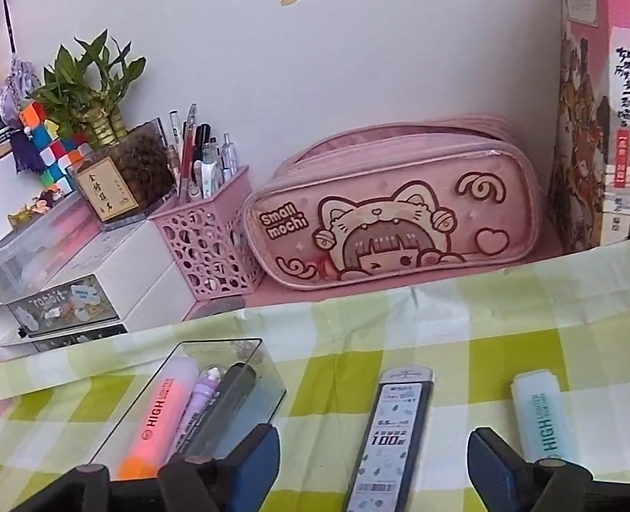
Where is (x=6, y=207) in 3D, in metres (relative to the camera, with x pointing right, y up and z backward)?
(-0.312, 0.058, -0.431)

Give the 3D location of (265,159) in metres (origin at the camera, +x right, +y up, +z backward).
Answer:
(-0.049, 0.094, -0.472)

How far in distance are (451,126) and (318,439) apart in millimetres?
257

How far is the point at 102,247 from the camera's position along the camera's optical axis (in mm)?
434

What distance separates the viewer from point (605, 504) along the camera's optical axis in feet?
0.22

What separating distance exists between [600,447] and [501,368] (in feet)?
0.27

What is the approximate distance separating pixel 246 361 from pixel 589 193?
0.24 metres

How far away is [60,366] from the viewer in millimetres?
403

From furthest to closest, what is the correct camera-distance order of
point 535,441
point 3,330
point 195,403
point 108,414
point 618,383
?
point 3,330, point 108,414, point 195,403, point 618,383, point 535,441

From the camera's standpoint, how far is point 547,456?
0.19m

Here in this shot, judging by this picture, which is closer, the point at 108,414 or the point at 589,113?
the point at 589,113

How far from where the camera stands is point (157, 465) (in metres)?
0.26

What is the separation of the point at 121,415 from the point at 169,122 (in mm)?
283

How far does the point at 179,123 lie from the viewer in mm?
436

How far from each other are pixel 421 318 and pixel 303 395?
0.10m

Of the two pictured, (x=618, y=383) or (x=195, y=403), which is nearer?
(x=618, y=383)

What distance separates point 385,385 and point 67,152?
39.0 centimetres

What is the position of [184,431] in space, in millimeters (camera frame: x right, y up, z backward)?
(-82, -105, -285)

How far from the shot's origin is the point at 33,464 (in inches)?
13.76

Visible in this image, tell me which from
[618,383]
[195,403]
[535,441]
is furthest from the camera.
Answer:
[195,403]

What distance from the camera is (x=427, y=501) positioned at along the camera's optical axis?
210mm

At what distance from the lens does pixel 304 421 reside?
0.953 ft

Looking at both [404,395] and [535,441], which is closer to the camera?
[535,441]
